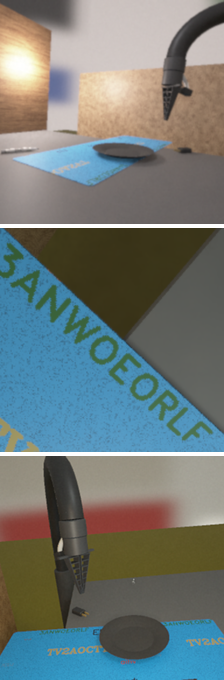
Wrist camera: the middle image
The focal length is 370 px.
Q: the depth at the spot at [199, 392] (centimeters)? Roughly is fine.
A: ~21 cm
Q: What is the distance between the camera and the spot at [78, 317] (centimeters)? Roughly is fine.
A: ~22 cm
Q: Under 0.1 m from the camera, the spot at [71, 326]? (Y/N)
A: N
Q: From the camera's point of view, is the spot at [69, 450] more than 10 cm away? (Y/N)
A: Y
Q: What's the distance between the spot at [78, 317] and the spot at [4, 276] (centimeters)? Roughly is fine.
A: ~4 cm
